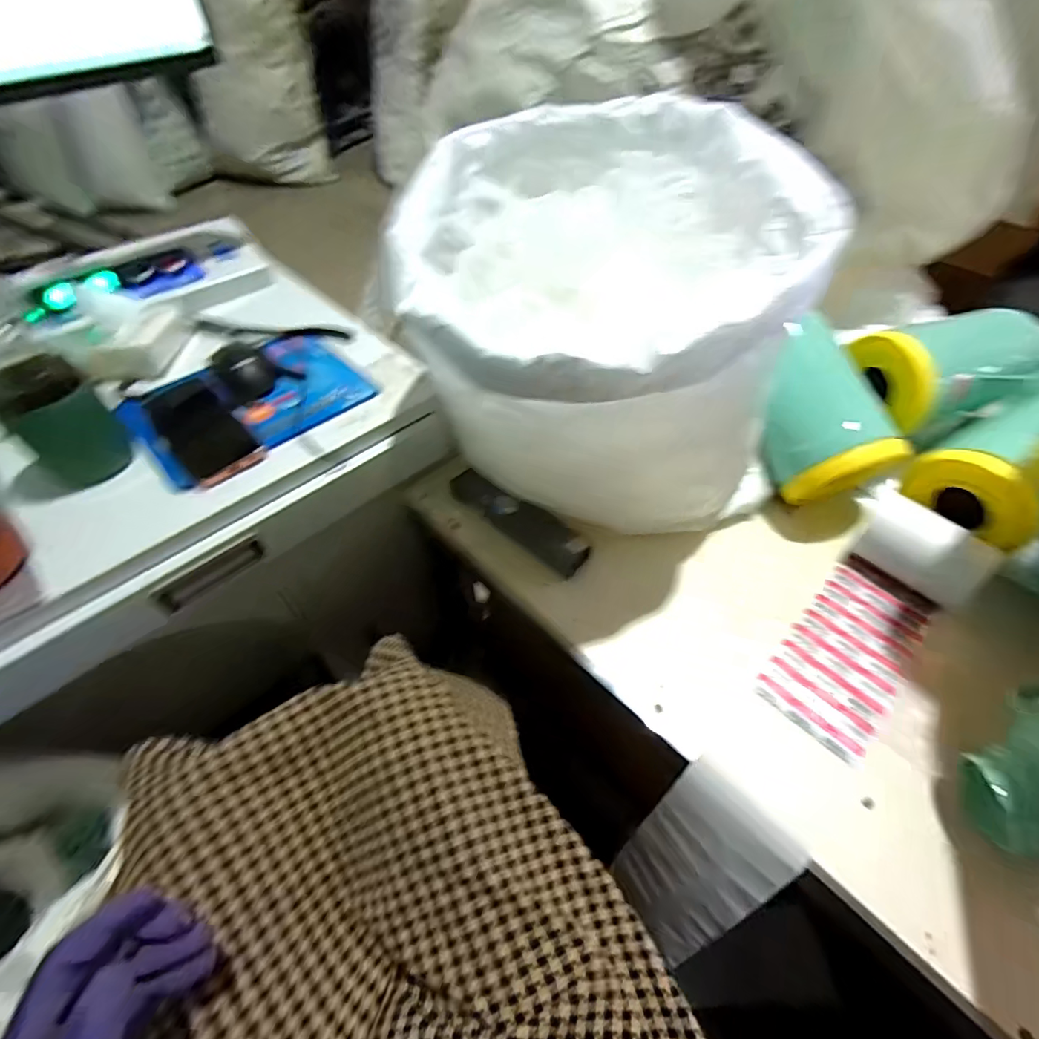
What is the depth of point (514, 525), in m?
0.61
